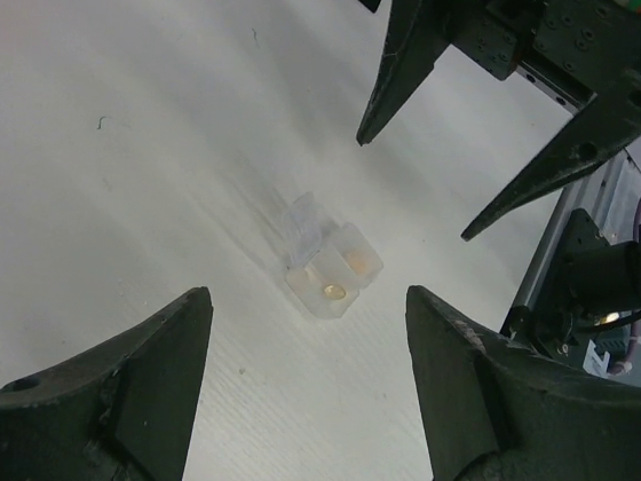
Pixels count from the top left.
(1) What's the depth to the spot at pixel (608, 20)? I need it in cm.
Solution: It's about 15.4cm away.
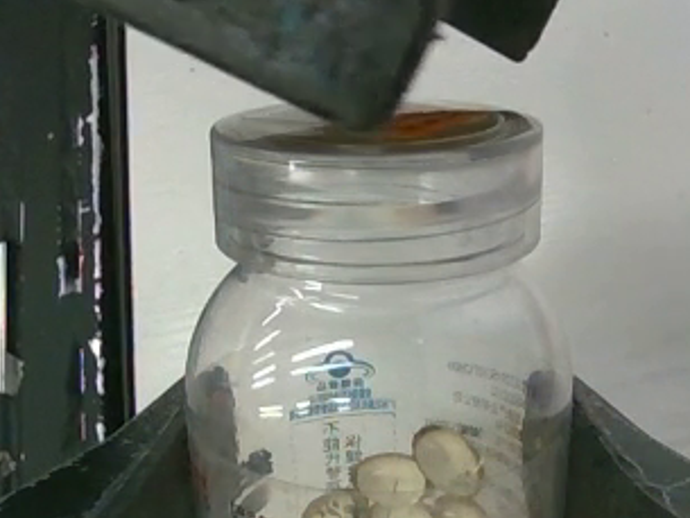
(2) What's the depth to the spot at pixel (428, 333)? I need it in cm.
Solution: It's about 9.7cm away.
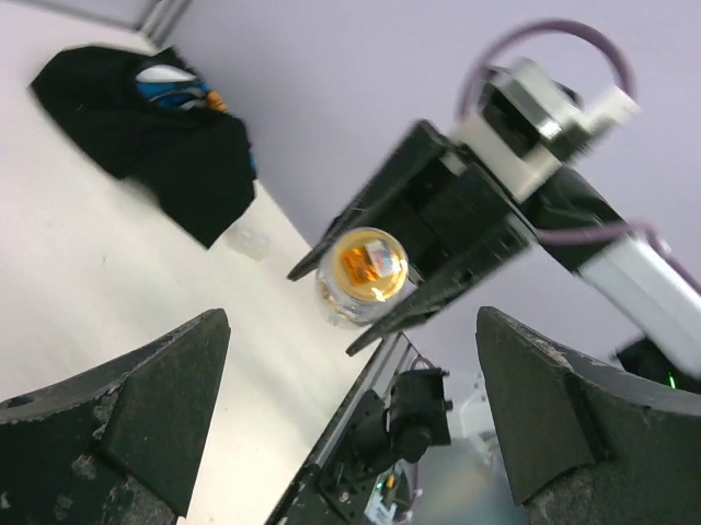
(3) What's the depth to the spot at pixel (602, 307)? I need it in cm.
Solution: It's about 70.1cm away.
